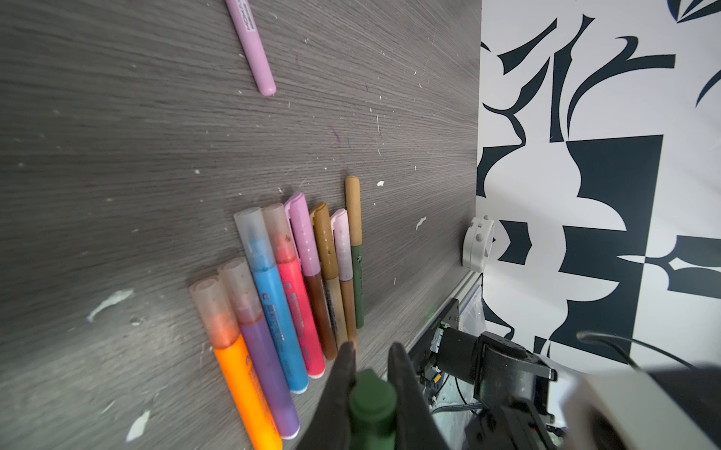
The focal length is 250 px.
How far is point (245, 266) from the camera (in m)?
0.146
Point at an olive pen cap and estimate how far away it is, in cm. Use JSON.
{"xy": [373, 401], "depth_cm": 6.8}
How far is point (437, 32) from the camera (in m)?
0.356
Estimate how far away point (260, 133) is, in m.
0.160
